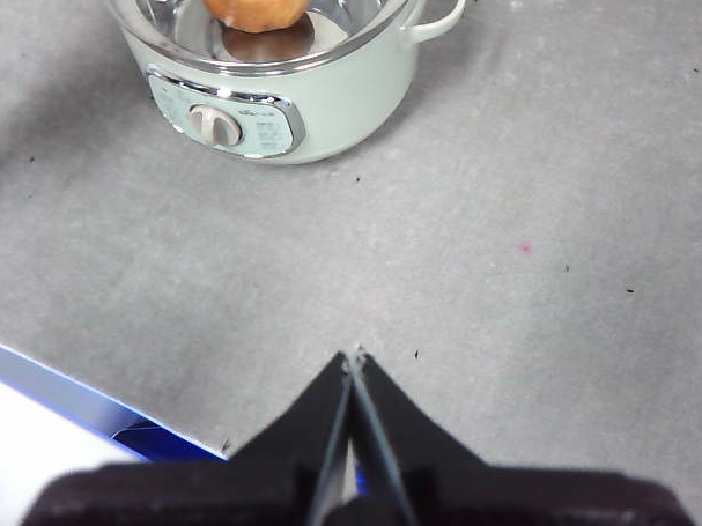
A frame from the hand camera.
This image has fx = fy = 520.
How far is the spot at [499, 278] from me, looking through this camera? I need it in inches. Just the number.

17.4

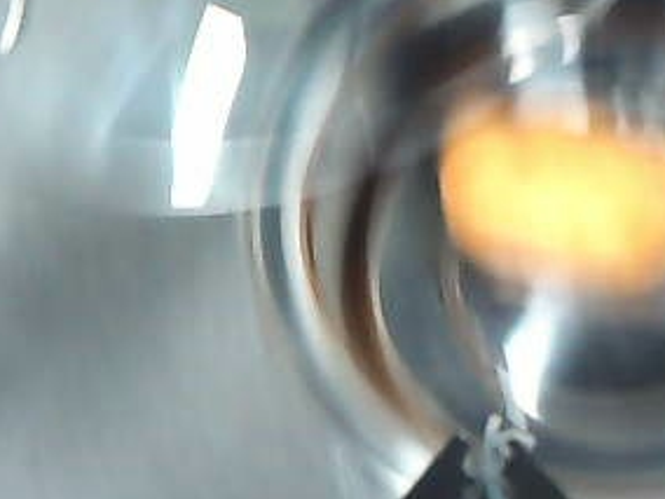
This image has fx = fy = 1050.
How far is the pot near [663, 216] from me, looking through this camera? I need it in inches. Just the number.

12.8

